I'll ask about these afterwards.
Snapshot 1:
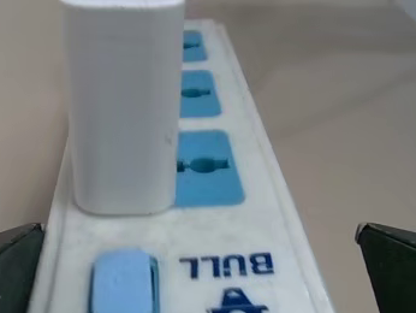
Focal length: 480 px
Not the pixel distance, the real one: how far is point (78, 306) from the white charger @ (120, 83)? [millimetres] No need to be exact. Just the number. 42
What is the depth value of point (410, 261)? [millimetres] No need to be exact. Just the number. 86
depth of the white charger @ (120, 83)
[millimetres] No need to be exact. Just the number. 89
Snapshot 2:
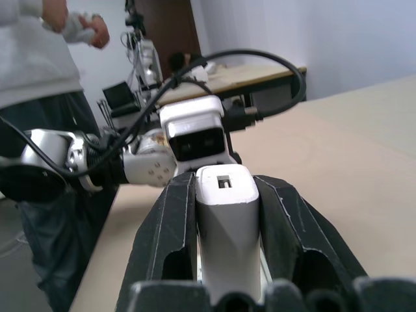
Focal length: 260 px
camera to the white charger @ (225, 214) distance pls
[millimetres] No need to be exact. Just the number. 82
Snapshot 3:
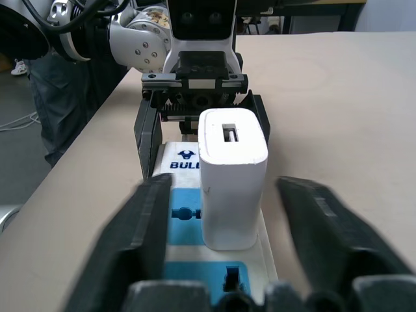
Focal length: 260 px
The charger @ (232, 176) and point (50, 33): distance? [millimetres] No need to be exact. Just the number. 269
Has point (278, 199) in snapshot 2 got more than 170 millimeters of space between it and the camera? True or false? False.
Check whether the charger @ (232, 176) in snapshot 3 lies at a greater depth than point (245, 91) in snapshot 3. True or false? False.
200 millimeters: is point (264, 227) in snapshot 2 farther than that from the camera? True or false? False.
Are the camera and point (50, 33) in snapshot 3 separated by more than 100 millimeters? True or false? True.
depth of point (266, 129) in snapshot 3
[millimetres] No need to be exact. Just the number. 156
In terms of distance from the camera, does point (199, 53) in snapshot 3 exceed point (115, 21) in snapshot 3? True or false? False.
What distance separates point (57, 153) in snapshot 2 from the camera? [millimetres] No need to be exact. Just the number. 287
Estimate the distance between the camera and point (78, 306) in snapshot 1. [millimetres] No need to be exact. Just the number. 81
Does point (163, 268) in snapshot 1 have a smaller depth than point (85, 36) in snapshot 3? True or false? True.
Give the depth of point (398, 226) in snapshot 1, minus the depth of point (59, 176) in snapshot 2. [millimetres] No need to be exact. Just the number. -120
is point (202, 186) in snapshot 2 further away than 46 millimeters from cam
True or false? True.
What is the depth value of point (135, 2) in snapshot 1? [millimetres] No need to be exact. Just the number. 84
